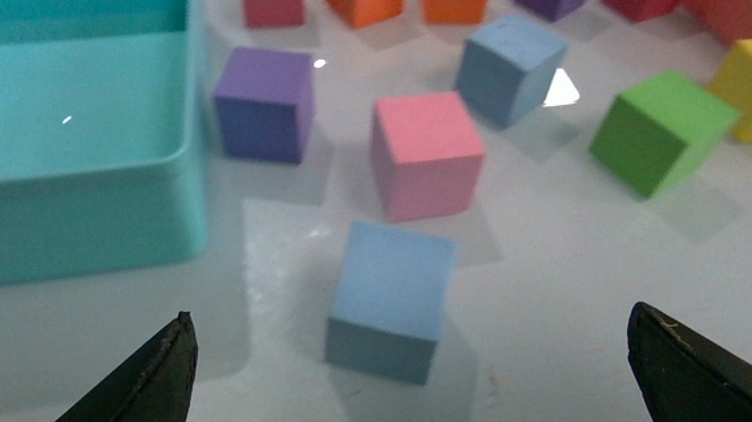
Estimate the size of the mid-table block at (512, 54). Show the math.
Real span ≈ 8.4 cm
Edge pixels: (482, 115), (530, 20)
Apparent span = √((530 - 482)² + (115 - 20)²) = 106 px
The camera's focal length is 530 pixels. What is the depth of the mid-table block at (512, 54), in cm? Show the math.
Depth = focal length · real span / apparent span = 530 · 8.4 / 106 = 42.0 cm
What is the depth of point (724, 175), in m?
0.410
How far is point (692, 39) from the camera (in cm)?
53.6
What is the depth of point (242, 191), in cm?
38.3
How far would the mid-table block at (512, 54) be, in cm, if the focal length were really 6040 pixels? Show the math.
Depth = focal length · real span / apparent span = 6040 · 8.4 / 106 = 478.6 cm
